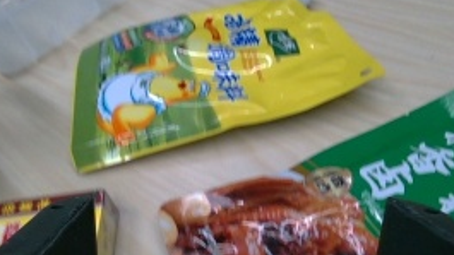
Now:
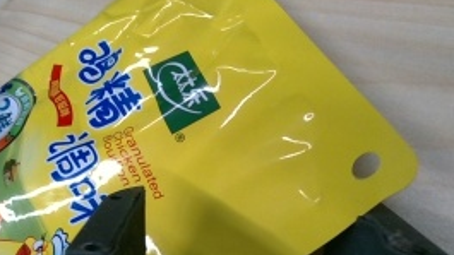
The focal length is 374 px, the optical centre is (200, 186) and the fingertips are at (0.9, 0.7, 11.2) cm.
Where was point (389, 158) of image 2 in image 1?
[375, 70]
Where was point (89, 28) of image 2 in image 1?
[230, 7]
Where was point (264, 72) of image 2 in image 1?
[324, 45]
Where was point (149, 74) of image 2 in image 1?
[266, 32]
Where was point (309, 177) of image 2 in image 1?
[339, 77]
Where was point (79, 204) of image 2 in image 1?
[220, 71]
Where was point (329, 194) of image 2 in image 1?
[347, 77]
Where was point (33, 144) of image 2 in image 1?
[196, 43]
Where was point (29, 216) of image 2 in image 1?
[190, 70]
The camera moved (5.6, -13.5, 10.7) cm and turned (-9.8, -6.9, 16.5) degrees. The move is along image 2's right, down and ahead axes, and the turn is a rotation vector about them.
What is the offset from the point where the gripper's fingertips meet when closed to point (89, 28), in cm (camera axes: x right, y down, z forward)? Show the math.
Same point in image 1: (230, 7)
Lens distortion: small
Corrected for the turn = (230, 7) rotated by (9.8, 6.9, -16.5) degrees = (213, -89)
Parallax in x = 213 − 89 = 124 px
Pixels from centre = 213 − 200 = 13 px
Depth = (focal length × move right − pixels from centre × move ahead) / parallax = (374 × 5.6 − 13 × 10.7) / 124 = (2094.4 − 139.1) / 124 = 1955.3 / 124 = 15.8 cm
Right of the camera = (x − centre x) × depth / focal length = (89 − 200) × 15.8 / 374 = -4.7 cm
Down from the camera = (y − centre y) × depth / focal length = (28 − 186) × 15.8 / 374 = -6.7 cm
From the fingertips = (right, down, depth) − fingertips = (-4.7, -6.7, 15.8) − (0.9, 0.7, 11.2) = (-5.6, -7.4, 4.6) cm
Between the fingers? no
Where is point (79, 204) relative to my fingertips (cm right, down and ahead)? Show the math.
Same point in image 1: (220, 71)
Lens distortion: small
Corrected for the turn = (220, 71) rotated by (9.8, 6.9, -16.5) degrees = (222, -12)
Parallax in y = -12 − 204 = -216 px
Pixels from centre = -12 − 186 = -198 px
Depth = (focal length × move down − pixels from centre × move ahead) / parallax = (374 × (-13.5) − (-198) × 10.7) / (-216) = (-5049 − (-2118.6)) / (-216) = -2930.4 / (-216) = 13.6 cm
Right of the camera = (x − centre x) × depth / focal length = (79 − 200) × 13.6 / 374 = -4.4 cm
Down from the camera = (y − centre y) × depth / focal length = (204 − 186) × 13.6 / 374 = 0.7 cm
From the fingertips = (right, down, depth) − fingertips = (-4.4, 0.7, 13.6) − (0.9, 0.7, 11.2) = (-5.3, 0.0, 2.4) cm
Between the fingers? no
